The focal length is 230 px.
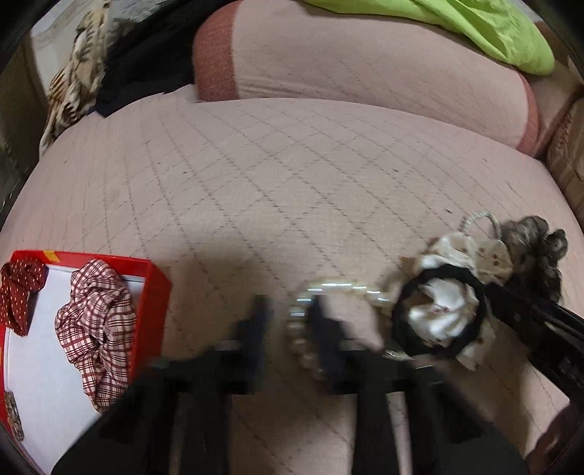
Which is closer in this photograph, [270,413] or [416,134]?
[270,413]

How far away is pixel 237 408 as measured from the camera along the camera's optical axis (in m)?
0.093

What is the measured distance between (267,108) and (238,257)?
0.228 metres

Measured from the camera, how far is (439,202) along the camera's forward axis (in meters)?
0.167

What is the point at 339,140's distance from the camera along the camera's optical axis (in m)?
0.214

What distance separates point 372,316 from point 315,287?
38 millimetres

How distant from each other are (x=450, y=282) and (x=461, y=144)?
0.881 feet

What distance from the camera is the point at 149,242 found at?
5.87 inches

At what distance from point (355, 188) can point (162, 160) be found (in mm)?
204

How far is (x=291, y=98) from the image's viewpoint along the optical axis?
288 mm

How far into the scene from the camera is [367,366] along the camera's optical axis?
6.5 centimetres

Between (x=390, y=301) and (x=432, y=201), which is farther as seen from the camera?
(x=432, y=201)

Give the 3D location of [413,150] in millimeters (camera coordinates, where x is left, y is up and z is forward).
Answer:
(-139, 106, 210)

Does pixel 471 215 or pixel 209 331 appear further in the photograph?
pixel 471 215

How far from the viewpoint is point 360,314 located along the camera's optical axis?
121 mm

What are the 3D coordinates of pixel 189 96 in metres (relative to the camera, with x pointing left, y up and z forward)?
(0.194, 0.282, 0.330)

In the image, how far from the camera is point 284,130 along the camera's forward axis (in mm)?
225
